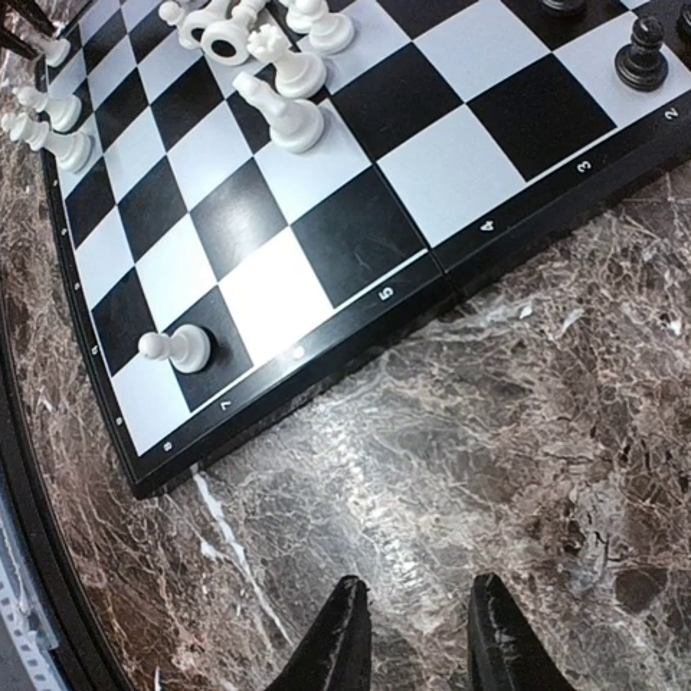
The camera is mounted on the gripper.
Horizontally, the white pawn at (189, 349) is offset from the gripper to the left.
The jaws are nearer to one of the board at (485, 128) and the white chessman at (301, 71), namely the board.
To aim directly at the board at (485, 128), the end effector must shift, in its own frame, up.
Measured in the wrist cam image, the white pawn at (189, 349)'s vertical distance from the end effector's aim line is 0.023 meters up.
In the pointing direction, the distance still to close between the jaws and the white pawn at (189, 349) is 0.070 meters.
